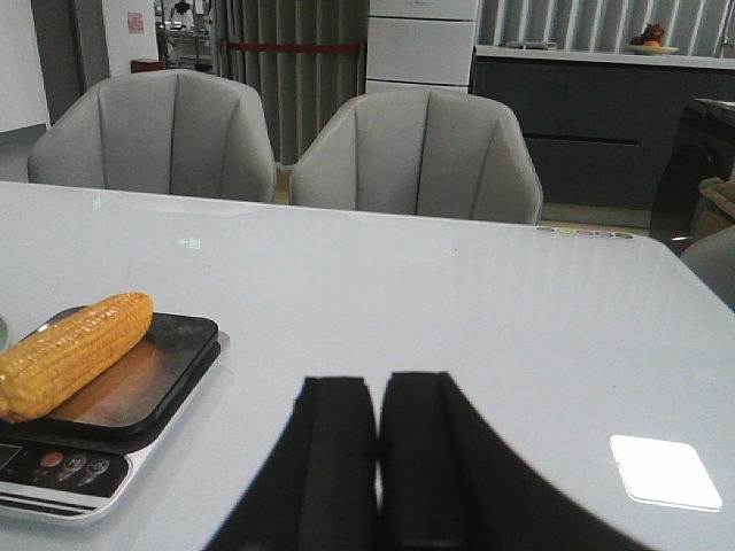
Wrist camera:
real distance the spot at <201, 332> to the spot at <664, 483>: 34.6 cm.
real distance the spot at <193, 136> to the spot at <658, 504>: 107.6 cm.
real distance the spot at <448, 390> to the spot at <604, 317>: 53.4 cm.
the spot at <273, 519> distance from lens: 7.3 cm.
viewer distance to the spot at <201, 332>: 44.9 cm.
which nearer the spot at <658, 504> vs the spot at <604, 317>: The spot at <658, 504>.
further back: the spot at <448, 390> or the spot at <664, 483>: The spot at <664, 483>.
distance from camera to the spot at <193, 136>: 118.8 cm.
